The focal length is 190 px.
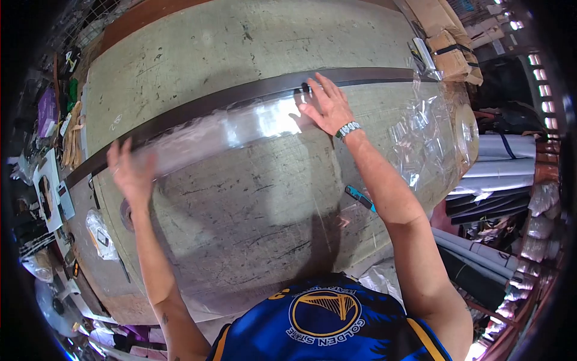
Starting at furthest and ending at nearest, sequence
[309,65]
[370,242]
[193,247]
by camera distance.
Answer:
[370,242] → [309,65] → [193,247]

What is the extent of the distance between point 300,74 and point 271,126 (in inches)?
7.07

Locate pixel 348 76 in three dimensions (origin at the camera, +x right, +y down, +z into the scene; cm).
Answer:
(18.0, -32.3, 50.2)

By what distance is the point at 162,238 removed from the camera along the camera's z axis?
0.38 meters

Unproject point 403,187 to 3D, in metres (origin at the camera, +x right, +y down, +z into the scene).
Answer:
(0.208, 0.017, 0.299)

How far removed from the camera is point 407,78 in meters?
0.56

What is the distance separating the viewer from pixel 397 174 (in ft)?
1.03

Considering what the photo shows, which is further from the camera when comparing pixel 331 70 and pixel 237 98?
pixel 331 70

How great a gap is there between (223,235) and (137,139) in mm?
349

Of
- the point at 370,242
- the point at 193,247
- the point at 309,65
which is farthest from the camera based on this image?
the point at 370,242

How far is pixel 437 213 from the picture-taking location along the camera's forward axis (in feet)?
6.18

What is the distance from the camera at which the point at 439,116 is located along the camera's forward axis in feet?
2.00

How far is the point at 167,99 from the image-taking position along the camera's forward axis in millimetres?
370

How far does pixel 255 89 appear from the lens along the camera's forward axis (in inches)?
16.89

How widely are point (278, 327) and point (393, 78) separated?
0.79m

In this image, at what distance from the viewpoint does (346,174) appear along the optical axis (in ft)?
1.69

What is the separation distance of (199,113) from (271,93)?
0.19 meters

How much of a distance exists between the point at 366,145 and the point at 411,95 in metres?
0.46

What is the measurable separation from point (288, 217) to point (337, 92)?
342 millimetres

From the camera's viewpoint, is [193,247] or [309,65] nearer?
[193,247]

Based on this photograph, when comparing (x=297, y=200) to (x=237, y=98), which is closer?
(x=237, y=98)

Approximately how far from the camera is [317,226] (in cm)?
50.1

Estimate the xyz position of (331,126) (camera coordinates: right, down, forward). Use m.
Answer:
(0.088, -0.114, 0.396)
